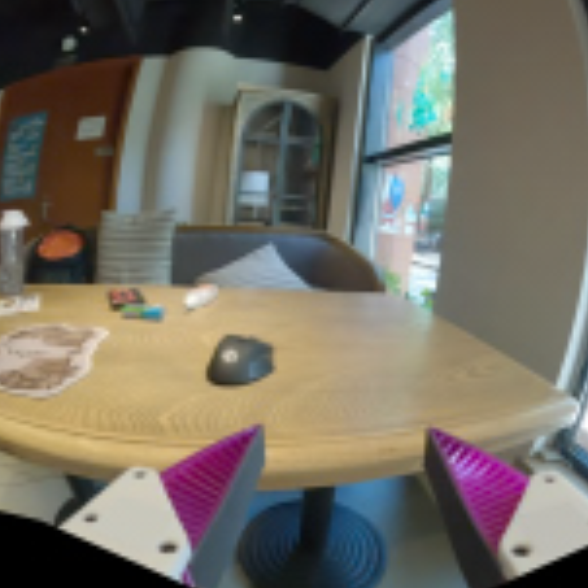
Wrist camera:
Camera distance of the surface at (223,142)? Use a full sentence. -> The surface at (223,142) appears at a camera distance of 2.91 m.
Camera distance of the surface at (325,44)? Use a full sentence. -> The surface at (325,44) appears at a camera distance of 2.61 m.
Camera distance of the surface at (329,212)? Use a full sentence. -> The surface at (329,212) appears at a camera distance of 2.86 m.
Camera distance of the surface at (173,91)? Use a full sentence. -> The surface at (173,91) appears at a camera distance of 2.59 m.
